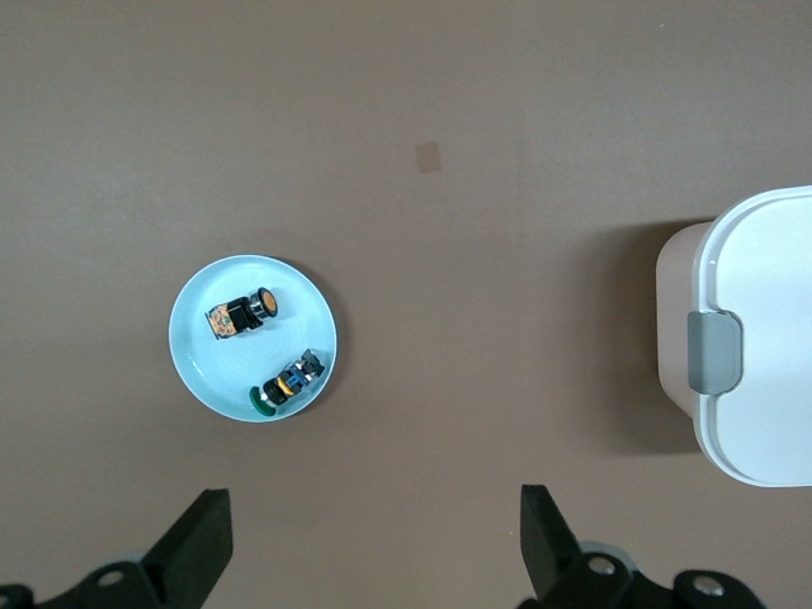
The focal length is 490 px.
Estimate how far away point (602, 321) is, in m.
0.529
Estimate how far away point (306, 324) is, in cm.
54.2
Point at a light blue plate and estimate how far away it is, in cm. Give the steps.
Location: (218, 371)
Opposite edges: (192, 278), (313, 399)
Size in pixels = √((313 - 192)² + (399 - 278)²) = 171 px
True size ≈ 18.5 cm
Depth = focal length · true size / size in pixels = 490 · 18.5 / 171 = 53.0 cm
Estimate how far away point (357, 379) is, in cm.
55.1
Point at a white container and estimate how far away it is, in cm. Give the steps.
Location: (733, 273)
Opposite edges: (734, 207), (734, 476)
Size in pixels = 476 - 207 = 269 px
True size ≈ 21.3 cm
Depth = focal length · true size / size in pixels = 490 · 21.3 / 269 = 38.8 cm
